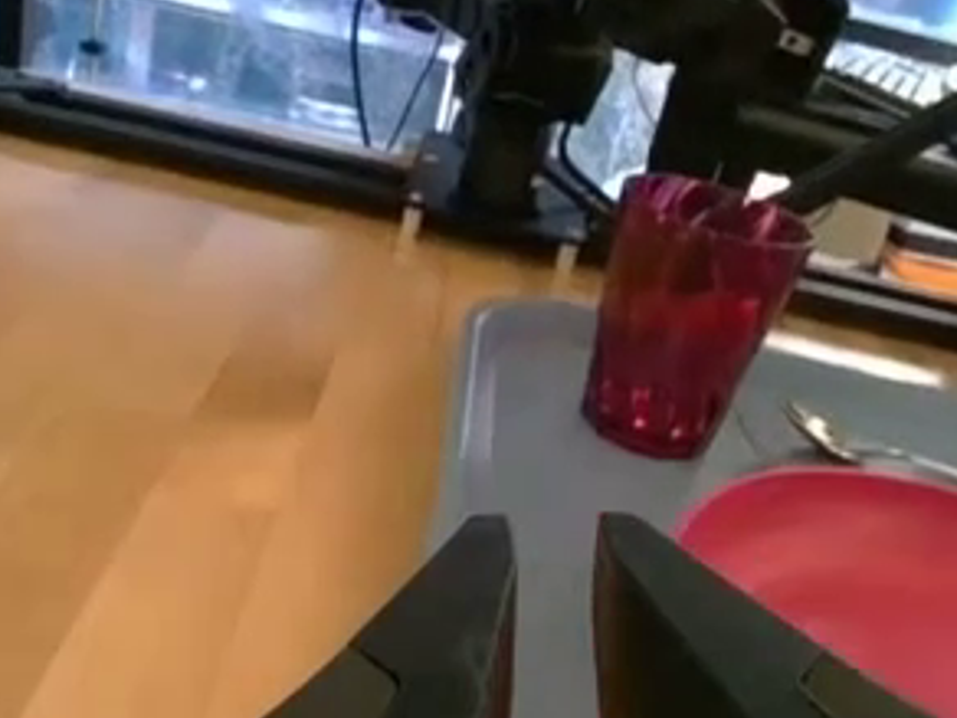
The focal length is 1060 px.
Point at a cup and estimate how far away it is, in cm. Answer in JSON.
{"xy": [712, 250], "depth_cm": 44.6}
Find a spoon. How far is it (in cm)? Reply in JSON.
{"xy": [814, 431], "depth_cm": 54.2}
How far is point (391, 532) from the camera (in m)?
0.391
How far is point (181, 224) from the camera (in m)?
0.618
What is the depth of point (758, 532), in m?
0.411
